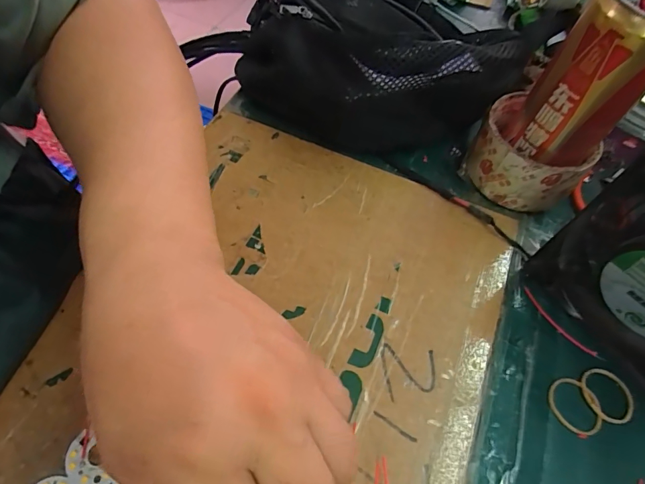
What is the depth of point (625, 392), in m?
0.239
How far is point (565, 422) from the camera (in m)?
0.235
